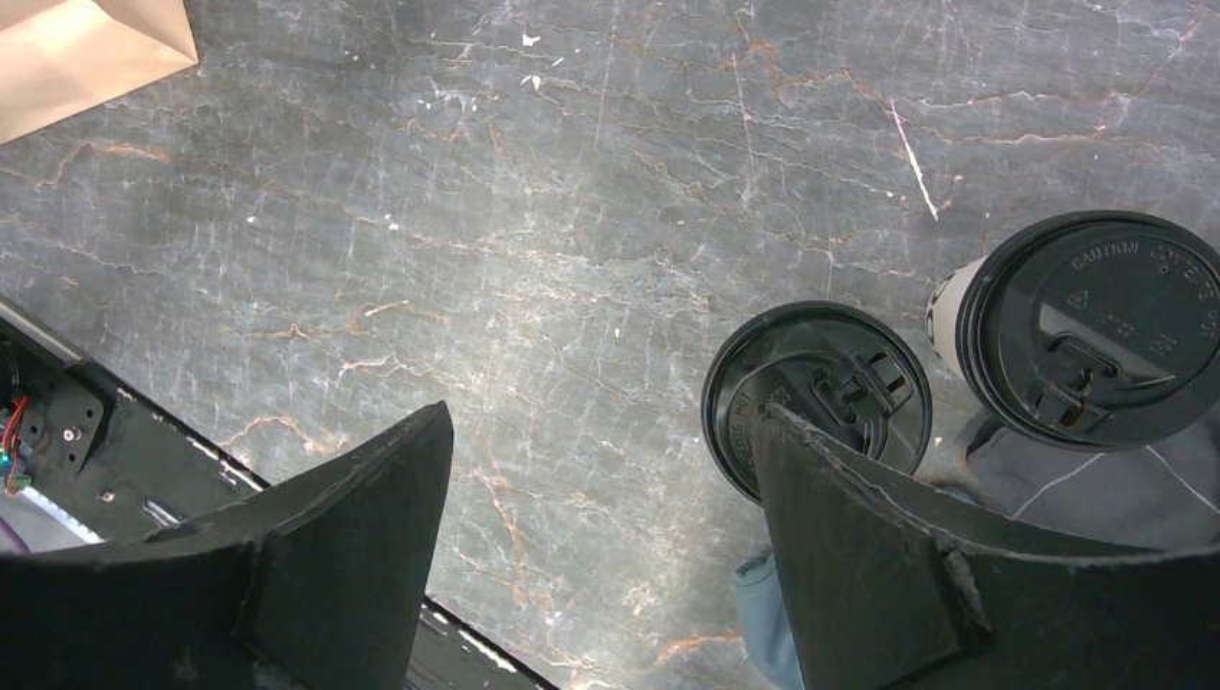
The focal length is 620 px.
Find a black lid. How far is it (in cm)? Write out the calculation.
Position in the image: (815, 358)
Opposite edges: (702, 416), (924, 374)
Apparent span = sqrt((924 - 702)^2 + (416 - 374)^2) = 226 px
Real span ≈ 8.5 cm
Distance = focal length * real span / apparent span = 620 * 8.5 / 226 = 23.3 cm
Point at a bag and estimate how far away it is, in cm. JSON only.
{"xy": [87, 49], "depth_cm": 38.7}
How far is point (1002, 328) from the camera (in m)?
0.222
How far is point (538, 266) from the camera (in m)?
0.385
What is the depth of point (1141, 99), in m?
0.309
